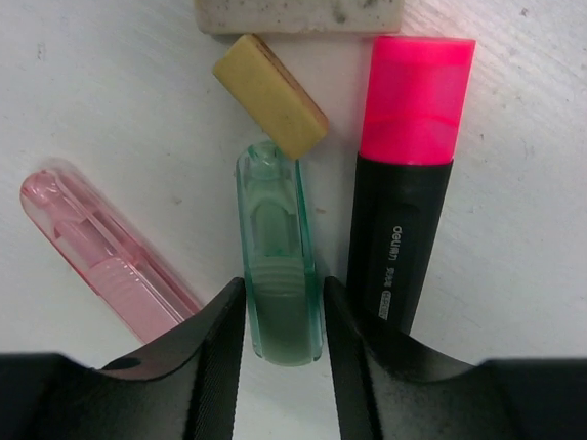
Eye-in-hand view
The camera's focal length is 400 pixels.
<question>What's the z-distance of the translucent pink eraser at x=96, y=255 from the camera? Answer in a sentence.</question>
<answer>The translucent pink eraser at x=96, y=255 is at a depth of 140 millimeters.</answer>
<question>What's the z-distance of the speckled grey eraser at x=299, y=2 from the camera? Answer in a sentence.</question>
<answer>The speckled grey eraser at x=299, y=2 is at a depth of 101 millimeters.</answer>
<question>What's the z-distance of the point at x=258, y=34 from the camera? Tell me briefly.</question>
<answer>The point at x=258, y=34 is at a depth of 113 millimeters.</answer>
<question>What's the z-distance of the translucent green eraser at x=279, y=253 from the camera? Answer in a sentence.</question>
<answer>The translucent green eraser at x=279, y=253 is at a depth of 134 millimeters.</answer>
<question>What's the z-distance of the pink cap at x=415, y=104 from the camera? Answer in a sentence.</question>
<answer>The pink cap at x=415, y=104 is at a depth of 105 millimeters.</answer>
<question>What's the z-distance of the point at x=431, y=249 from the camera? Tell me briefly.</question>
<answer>The point at x=431, y=249 is at a depth of 139 millimeters.</answer>
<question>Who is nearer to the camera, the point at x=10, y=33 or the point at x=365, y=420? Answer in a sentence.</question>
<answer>Measured from the camera, the closer of the point at x=10, y=33 and the point at x=365, y=420 is the point at x=365, y=420.</answer>
